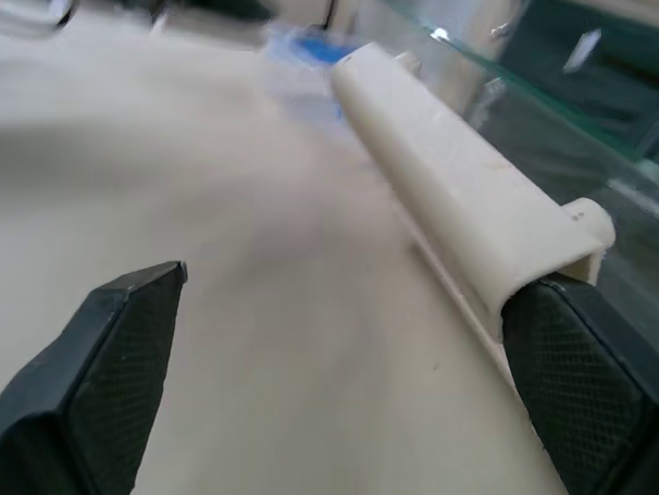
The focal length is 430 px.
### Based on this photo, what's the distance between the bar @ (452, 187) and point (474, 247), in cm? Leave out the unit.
1.7

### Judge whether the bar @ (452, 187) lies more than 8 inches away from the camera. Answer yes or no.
no

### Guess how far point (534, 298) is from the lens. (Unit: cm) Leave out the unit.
7.7

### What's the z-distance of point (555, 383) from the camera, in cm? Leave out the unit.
7.2

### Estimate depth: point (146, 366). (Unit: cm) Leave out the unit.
7.6

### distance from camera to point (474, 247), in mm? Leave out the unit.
87

